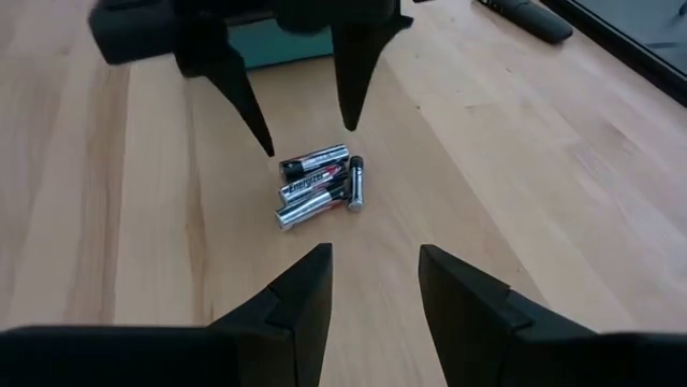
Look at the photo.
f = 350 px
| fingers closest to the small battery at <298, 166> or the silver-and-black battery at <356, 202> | silver-and-black battery |
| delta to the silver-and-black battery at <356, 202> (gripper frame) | left by 0.4 cm / down by 2.9 cm / forward by 11.8 cm |
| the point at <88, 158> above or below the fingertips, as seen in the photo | above |
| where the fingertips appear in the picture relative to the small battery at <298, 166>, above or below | below |
